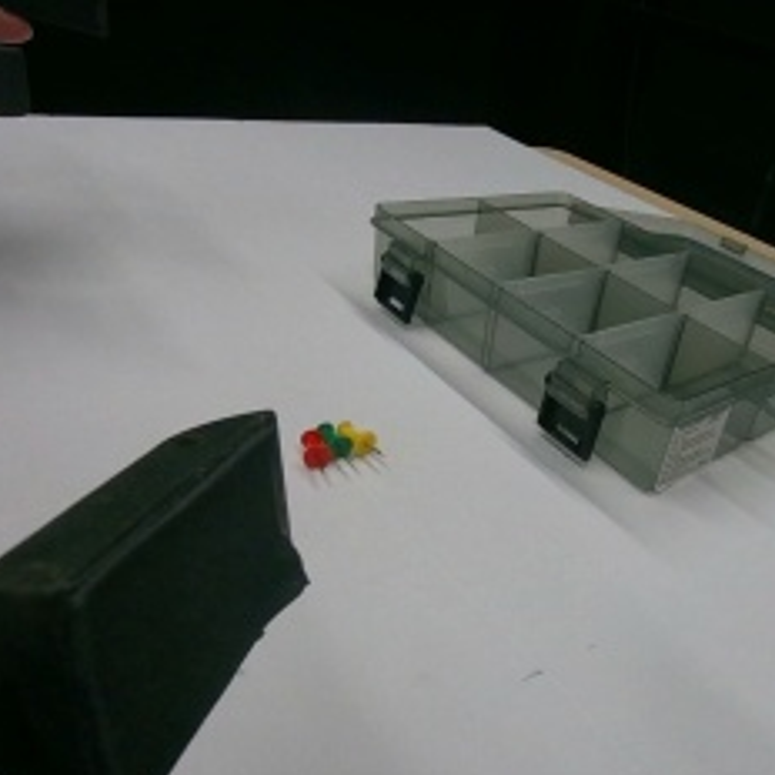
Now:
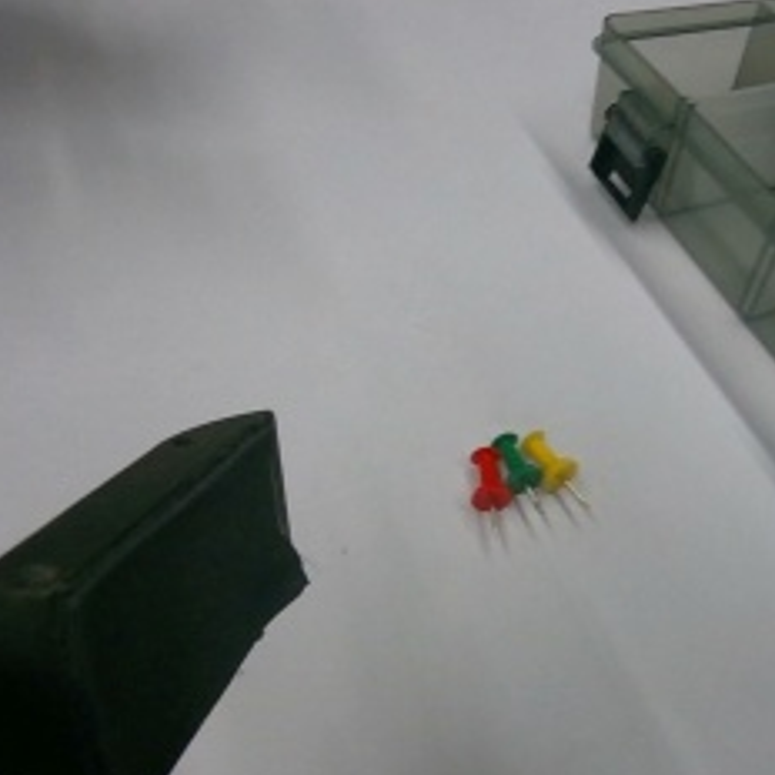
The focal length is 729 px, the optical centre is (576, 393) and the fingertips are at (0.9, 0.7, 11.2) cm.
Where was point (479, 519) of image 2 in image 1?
[310, 473]
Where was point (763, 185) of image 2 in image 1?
[481, 276]
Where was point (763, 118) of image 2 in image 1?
[488, 256]
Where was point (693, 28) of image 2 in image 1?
[439, 214]
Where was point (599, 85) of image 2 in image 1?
[376, 245]
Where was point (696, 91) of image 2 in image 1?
[440, 238]
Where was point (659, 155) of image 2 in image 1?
[418, 276]
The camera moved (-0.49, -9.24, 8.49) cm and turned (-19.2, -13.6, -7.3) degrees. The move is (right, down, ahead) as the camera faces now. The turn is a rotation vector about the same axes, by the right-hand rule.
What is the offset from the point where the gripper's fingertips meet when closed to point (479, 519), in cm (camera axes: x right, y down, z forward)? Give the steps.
Match in image 1: (310, 473)
Lens distortion: small
With the camera's turn undone = (310, 473) rotated by (19.2, 13.6, 7.3) degrees = (498, 204)
Disparity in y = 204 - 519 = -315 px
Pixels from centre = 204 - 393 = -189 px
Depth = (focal length · move down - pixels from centre · move ahead) / disparity = (729 · (-9.24) - (-189) · 8.49) / (-315) = (-6735.96 - (-1604.61)) / (-315) = -5131.35 / (-315) = 16.3 cm
Right of the camera = (x - centre x) · depth / focal length = (479 - 576) · 16.3 / 729 = -2.2 cm
Down from the camera = (y - centre y) · depth / focal length = (519 - 393) · 16.3 / 729 = 2.8 cm
From the fingertips = (right, down, depth) - fingertips = (-2.2, 2.8, 16.3) - (0.9, 0.7, 11.2) = (-3.1, 2.1, 5.1) cm
Between the fingers? no
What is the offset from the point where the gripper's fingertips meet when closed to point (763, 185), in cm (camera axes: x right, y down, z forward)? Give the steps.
Match in image 1: (481, 276)
Lens distortion: small
With the camera's turn undone = (481, 276) rotated by (19.2, 13.6, 7.3) degrees = (690, -2)
Disparity in y = -2 - 185 = -187 px
Pixels from centre = -2 - 393 = -395 px
Depth = (focal length · move down - pixels from centre · move ahead) / disparity = (729 · (-9.24) - (-395) · 8.49) / (-187) = (-6735.96 - (-3353.55)) / (-187) = -3382.41 / (-187) = 18.1 cm
Right of the camera = (x - centre x) · depth / focal length = (763 - 576) · 18.1 / 729 = 4.6 cm
Down from the camera = (y - centre y) · depth / focal length = (185 - 393) · 18.1 / 729 = -5.2 cm
From the fingertips = (right, down, depth) - fingertips = (4.6, -5.2, 18.1) - (0.9, 0.7, 11.2) = (3.7, -5.9, 6.9) cm
Between the fingers? no
